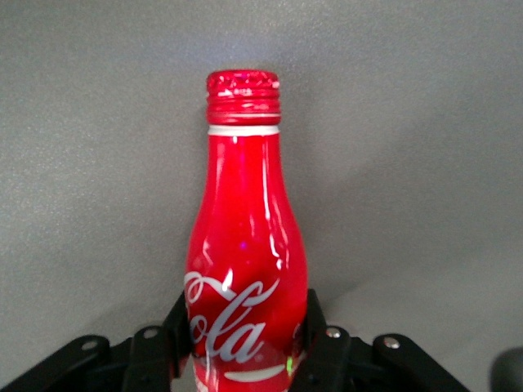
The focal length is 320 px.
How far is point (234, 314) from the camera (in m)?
0.109
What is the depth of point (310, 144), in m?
0.151
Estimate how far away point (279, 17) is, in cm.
13.8
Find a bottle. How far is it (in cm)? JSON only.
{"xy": [246, 269], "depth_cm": 10.7}
